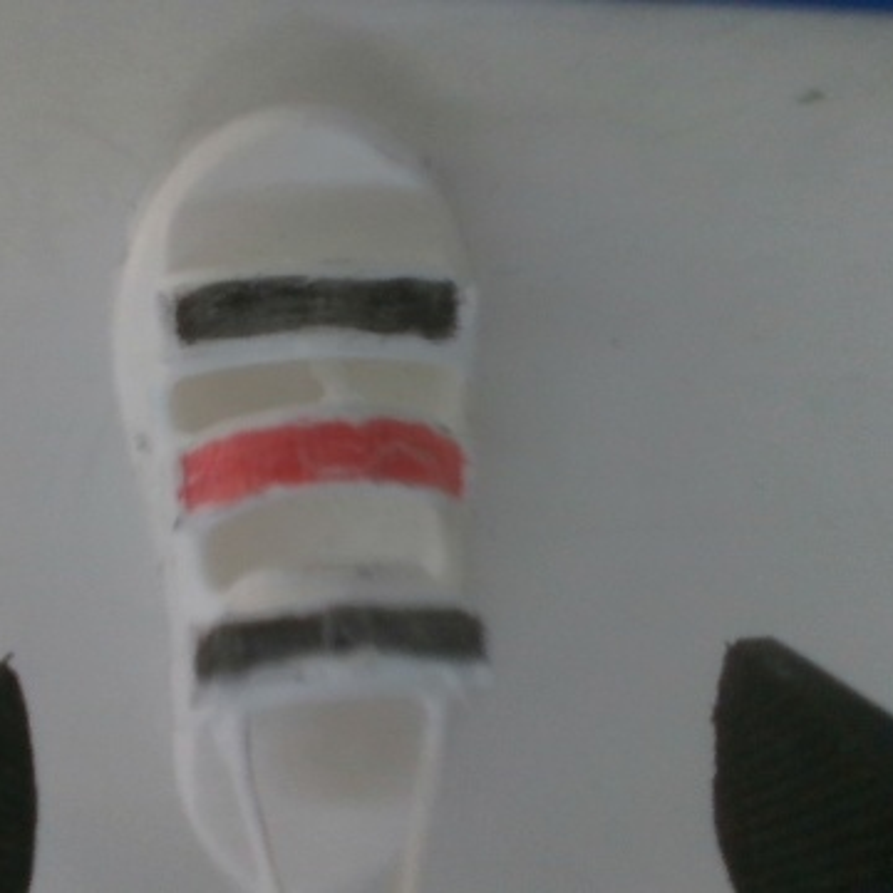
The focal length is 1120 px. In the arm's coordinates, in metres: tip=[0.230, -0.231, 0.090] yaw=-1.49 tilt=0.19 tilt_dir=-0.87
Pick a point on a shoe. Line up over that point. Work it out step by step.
Shoe: pixel (316, 497)
Going straight down, the gripper lands at: (339, 609)
Gap right in the picture: about -0.001 m
Gap up in the picture: about 0.014 m
Picture right, in the arm's axes = (cos(yaw), sin(yaw)) = (cos(-1.49), sin(-1.49)) = (0.081, -0.997)
Picture up, in the arm's axes = (-sin(yaw), cos(yaw)) = (0.997, 0.081)
Move = gap right * picture right + gap up * picture up = -0.001 * (0.081, -0.997) + 0.014 * (0.997, 0.081) = (0.014, 0.002) m
New position = tip + move = (0.230, -0.231) + (0.014, 0.002) = (0.244, -0.229) m
Length of the move = sqrt(0.014^2 + 0.002^2) = 0.014 m
Lined up already (within 0.02 m)? 0.014 < 0.02, so yes
